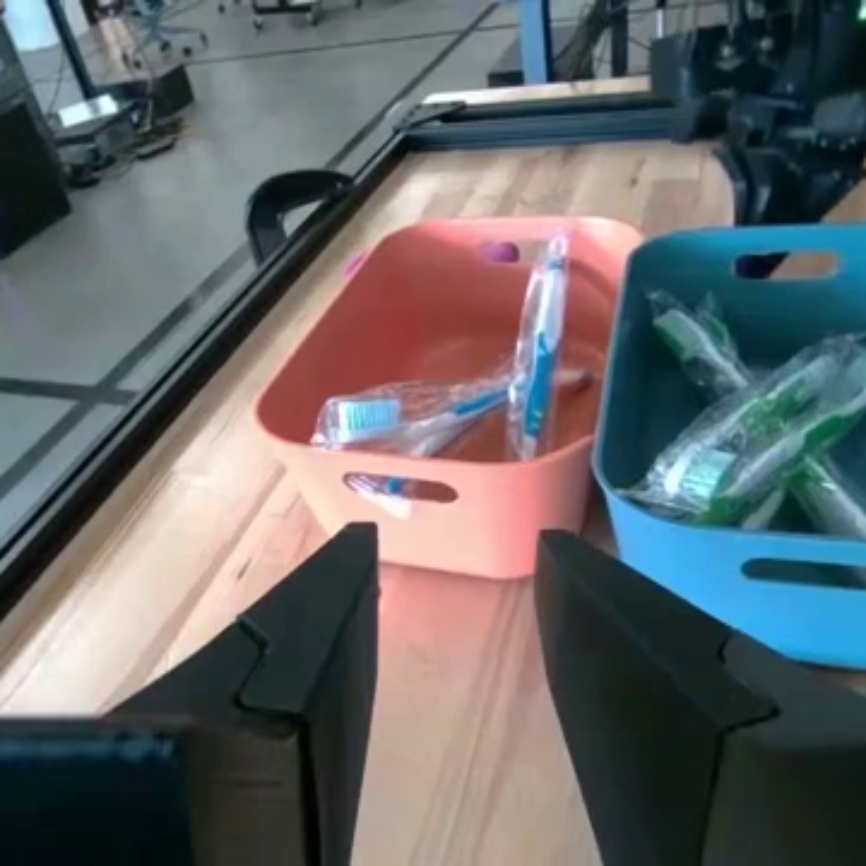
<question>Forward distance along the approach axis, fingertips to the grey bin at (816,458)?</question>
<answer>Roughly 20.4cm ahead of the tips.</answer>
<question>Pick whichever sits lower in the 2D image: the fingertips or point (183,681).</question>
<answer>In the 2D image, point (183,681) appears lower than the fingertips.</answer>
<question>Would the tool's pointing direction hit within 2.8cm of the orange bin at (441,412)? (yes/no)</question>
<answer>no</answer>
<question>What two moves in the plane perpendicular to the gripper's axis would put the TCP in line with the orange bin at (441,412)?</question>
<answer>Shift 1.3cm to the right and 5.3cm down.</answer>
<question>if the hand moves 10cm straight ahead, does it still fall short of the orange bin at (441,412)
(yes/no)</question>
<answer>yes</answer>
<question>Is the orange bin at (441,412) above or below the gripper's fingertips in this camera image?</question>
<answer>In the camera image, the orange bin at (441,412) is above the gripper's fingertips.</answer>
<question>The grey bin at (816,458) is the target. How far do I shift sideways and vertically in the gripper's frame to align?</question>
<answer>It's 16.8cm to the right and 6.2cm down in the gripper's frame.</answer>
